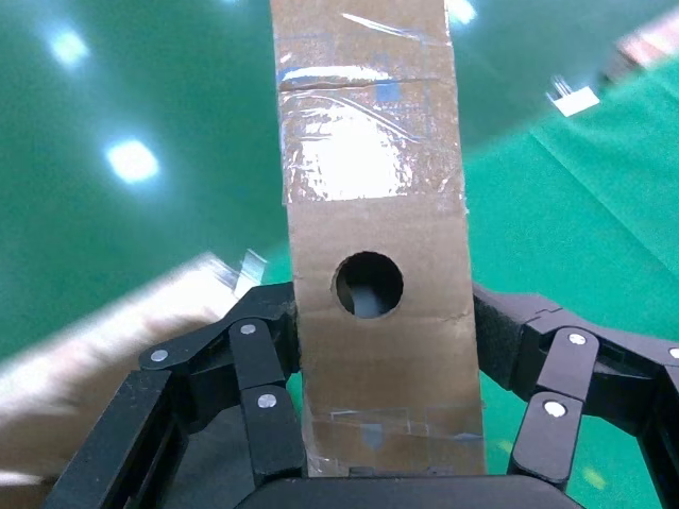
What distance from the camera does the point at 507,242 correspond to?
65.6 cm

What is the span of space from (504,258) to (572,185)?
0.531 feet

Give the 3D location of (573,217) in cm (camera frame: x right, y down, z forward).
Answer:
(33.9, -5.4, 66.5)

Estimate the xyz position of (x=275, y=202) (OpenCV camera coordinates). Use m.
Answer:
(-0.092, -0.076, 0.675)

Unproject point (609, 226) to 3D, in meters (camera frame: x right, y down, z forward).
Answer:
(0.388, -0.040, 0.657)

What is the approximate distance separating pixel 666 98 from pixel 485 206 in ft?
1.20

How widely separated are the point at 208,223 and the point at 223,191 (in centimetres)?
5.4

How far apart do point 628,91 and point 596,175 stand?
17.6cm

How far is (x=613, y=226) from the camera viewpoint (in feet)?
2.16

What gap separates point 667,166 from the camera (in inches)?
27.13

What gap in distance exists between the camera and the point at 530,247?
65.1 centimetres

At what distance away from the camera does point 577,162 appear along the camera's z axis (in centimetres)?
69.6

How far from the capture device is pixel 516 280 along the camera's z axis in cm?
63.4

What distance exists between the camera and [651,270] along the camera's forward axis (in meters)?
0.63

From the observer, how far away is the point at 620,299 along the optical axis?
0.62m

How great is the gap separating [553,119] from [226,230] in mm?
531

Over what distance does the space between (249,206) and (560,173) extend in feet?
1.53

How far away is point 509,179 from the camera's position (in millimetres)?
689
